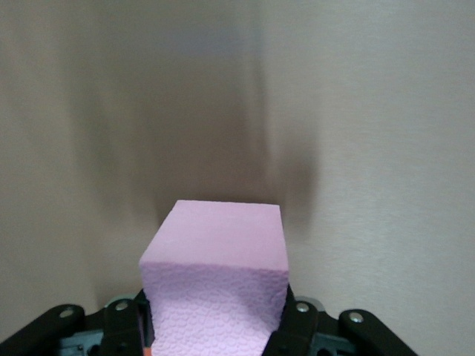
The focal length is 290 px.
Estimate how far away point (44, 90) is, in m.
0.174
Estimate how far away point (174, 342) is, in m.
0.122
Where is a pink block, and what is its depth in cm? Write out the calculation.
Position in the image: (215, 267)
Edge pixels: (142, 278), (287, 278)
Size in pixels = 287 - 142 = 145 px
Real size: about 5.6 cm
Distance from the camera = focal length * real size / size in pixels = 290 * 5.6 / 145 = 11.2 cm
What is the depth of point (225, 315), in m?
0.116
